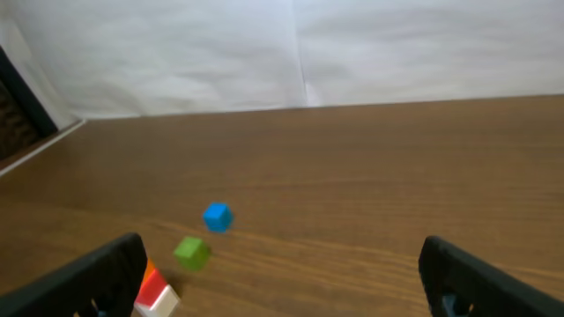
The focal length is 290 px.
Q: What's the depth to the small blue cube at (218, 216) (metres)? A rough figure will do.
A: Maybe 0.38 m.
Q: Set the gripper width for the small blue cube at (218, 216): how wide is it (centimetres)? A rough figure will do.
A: 4 cm
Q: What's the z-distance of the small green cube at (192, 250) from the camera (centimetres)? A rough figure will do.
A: Maybe 33 cm.
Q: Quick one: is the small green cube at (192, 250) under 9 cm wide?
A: Yes.
